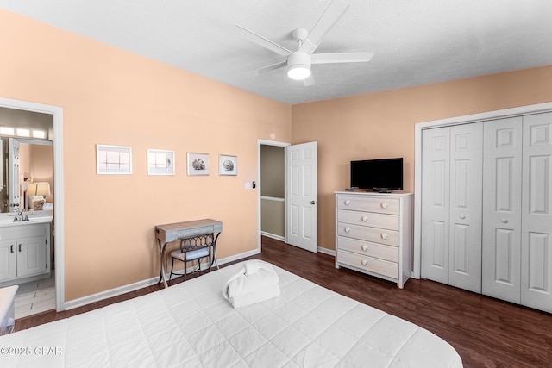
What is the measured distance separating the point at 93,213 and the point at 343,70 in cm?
327

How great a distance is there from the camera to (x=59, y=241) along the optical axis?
2287mm

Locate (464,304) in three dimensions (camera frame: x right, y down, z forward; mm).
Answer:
(2054, 1316, 2562)

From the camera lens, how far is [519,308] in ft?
8.22

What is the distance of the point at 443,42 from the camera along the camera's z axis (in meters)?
2.23

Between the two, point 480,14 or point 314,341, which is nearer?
point 314,341

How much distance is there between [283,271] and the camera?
2.01m

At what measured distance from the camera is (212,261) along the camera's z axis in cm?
338

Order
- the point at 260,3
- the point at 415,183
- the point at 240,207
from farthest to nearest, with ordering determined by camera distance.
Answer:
the point at 240,207 → the point at 415,183 → the point at 260,3

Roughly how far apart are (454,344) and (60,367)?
2623mm

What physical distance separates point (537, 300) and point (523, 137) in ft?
5.66

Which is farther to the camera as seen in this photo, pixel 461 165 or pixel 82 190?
pixel 461 165

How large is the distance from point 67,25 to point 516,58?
4374 millimetres

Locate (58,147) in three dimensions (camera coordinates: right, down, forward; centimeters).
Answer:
(-211, -35, 228)

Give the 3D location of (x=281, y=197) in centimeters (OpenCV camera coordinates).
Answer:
(12, 30, 511)

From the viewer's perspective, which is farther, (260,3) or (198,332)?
(260,3)

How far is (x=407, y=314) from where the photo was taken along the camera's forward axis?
7.72ft

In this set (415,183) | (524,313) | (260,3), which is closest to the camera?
(260,3)

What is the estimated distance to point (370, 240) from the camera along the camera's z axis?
10.5ft

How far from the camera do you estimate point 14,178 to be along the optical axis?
10.8ft

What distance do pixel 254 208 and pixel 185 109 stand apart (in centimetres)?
186

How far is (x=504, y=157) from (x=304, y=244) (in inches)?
120

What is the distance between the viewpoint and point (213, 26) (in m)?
2.12
